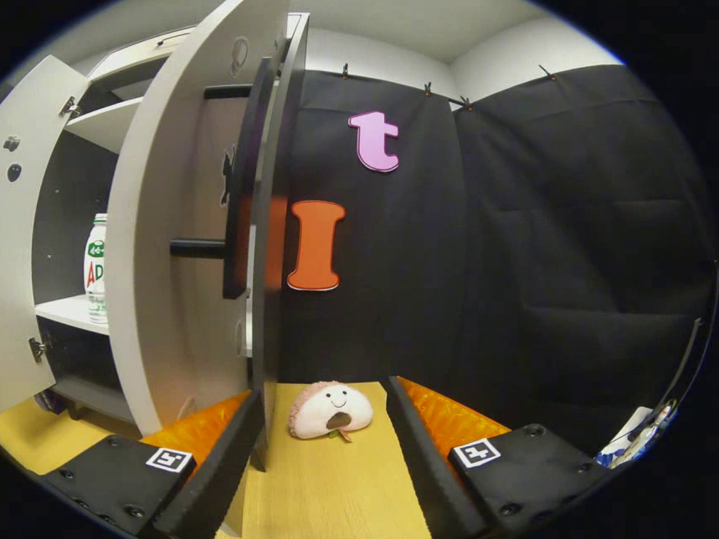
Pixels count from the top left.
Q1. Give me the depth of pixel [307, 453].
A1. It's 19.2 in away.

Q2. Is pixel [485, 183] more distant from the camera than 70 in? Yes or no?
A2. no

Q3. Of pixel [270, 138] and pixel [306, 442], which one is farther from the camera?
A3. I think pixel [306, 442].

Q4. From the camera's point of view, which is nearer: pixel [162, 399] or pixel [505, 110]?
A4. That's pixel [162, 399].

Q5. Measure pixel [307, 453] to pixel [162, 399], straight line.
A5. Roughly 23.0 in in a straight line.

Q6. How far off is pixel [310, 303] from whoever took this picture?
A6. 32.2 in or so.

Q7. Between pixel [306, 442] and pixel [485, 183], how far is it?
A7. About 44.0 in apart.

